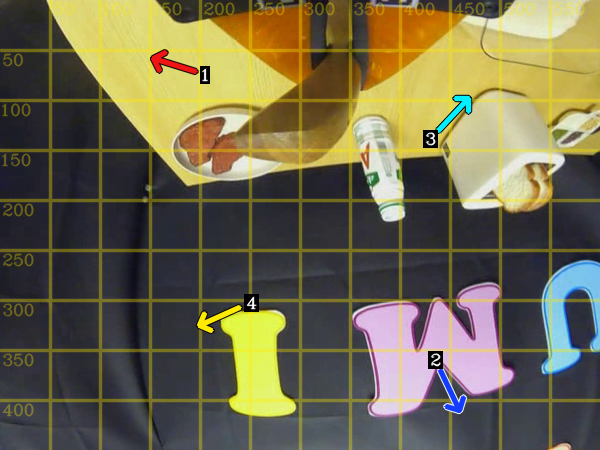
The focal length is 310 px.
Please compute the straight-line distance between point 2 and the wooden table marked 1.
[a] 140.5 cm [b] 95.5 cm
b
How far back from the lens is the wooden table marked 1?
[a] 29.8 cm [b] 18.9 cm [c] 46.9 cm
a
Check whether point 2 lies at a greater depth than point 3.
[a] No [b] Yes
b
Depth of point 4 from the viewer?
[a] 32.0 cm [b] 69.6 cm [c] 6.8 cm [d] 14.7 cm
b
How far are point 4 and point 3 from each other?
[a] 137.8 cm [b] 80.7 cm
b
